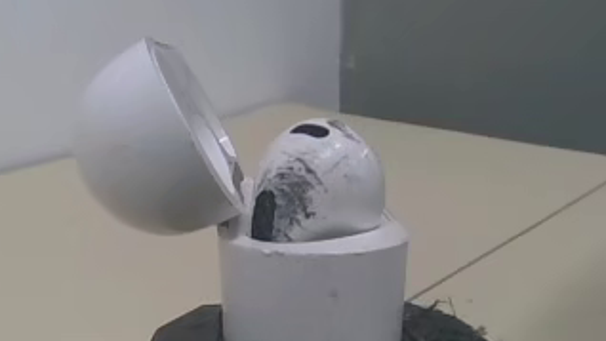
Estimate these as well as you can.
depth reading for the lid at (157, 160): 2.9 inches
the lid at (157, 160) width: 0.6 inches
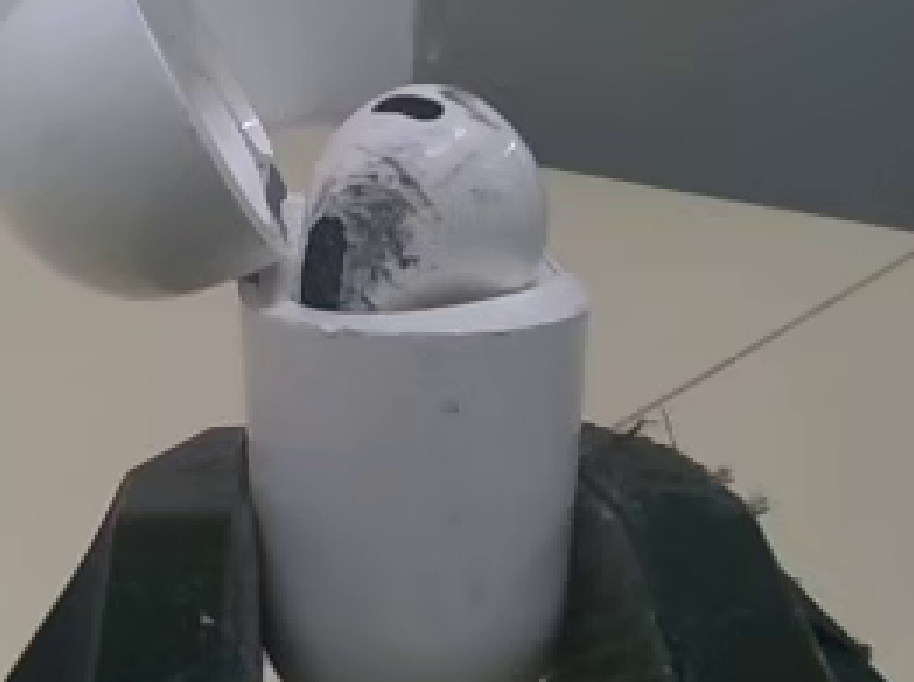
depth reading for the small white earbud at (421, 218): 3.0 inches
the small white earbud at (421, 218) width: 0.5 inches
